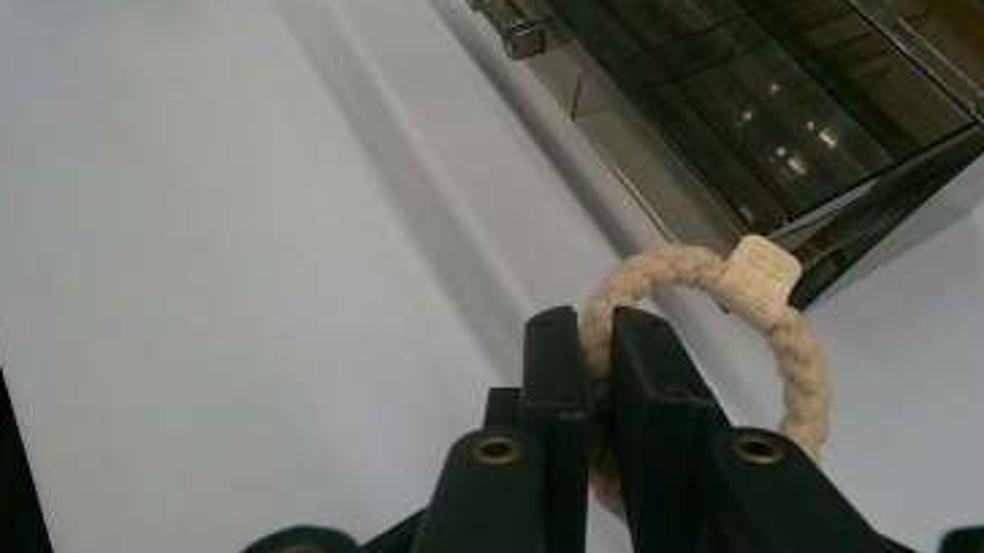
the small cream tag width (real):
1.1 cm
